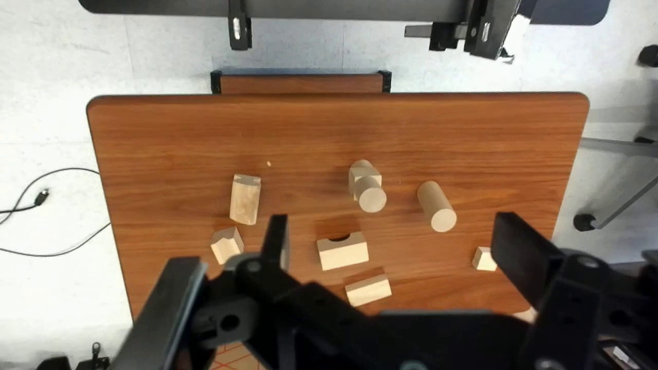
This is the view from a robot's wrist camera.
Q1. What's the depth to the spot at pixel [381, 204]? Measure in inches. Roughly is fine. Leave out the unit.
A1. 16

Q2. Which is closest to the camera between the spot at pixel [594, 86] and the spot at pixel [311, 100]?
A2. spot at pixel [311, 100]

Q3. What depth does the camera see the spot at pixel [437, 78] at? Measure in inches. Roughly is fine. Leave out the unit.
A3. 48

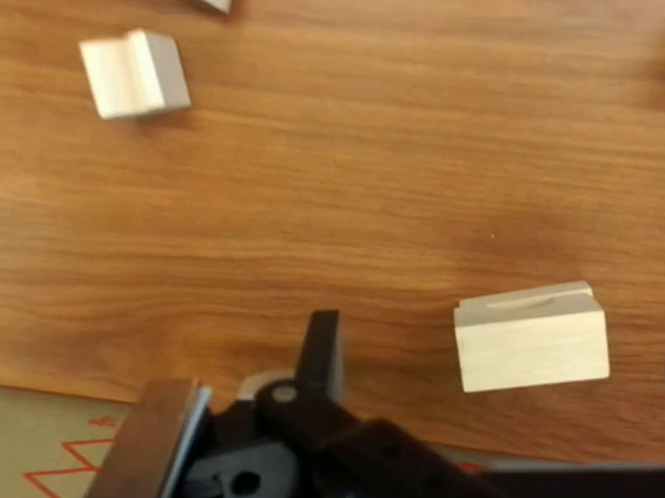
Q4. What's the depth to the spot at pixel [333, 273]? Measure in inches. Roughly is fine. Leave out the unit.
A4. 12

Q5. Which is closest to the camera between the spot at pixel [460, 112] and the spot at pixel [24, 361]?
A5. spot at pixel [460, 112]

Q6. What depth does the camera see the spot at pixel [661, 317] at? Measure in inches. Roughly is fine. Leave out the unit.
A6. 11

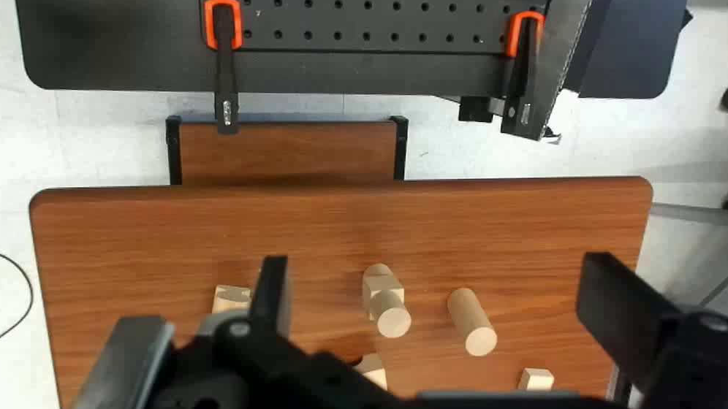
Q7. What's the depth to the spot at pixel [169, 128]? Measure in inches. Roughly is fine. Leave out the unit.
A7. 45

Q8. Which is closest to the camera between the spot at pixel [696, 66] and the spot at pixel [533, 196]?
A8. spot at pixel [533, 196]

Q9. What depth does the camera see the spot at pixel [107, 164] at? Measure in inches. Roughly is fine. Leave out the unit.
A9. 46

